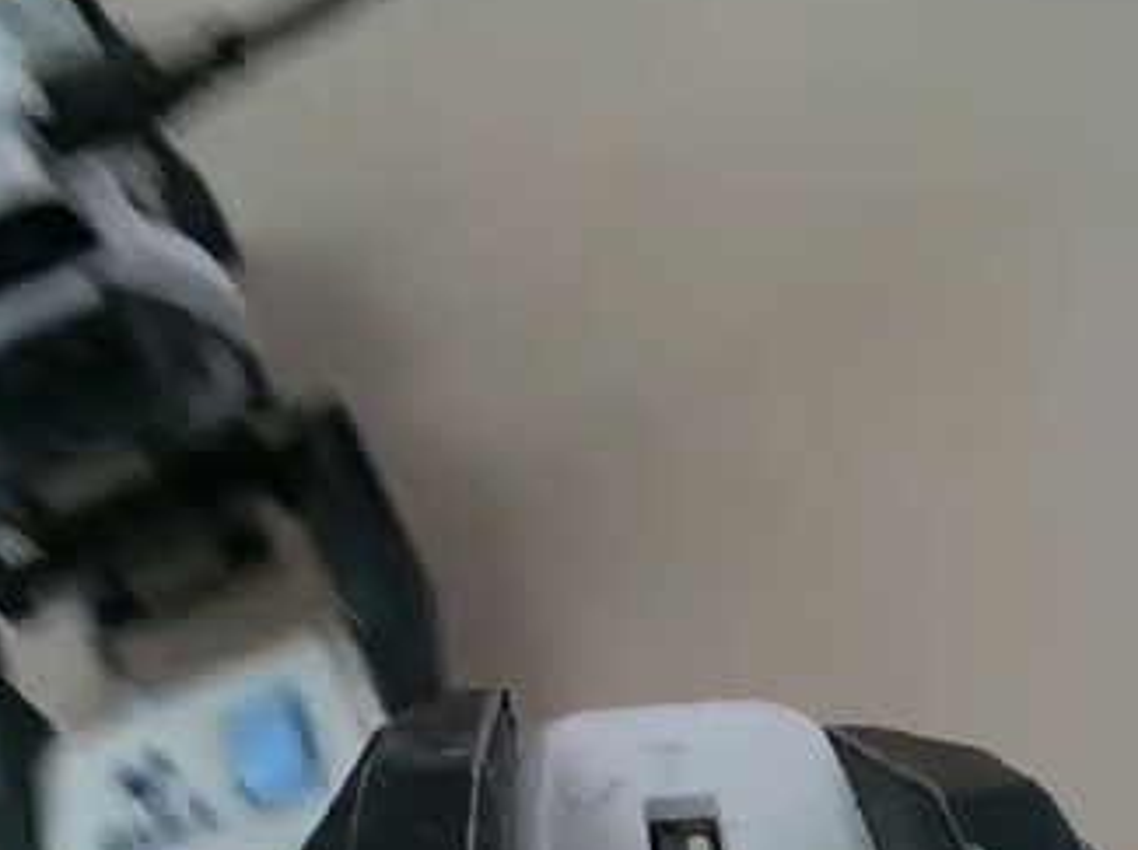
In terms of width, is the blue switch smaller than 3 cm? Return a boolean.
true
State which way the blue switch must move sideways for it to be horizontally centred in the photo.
right
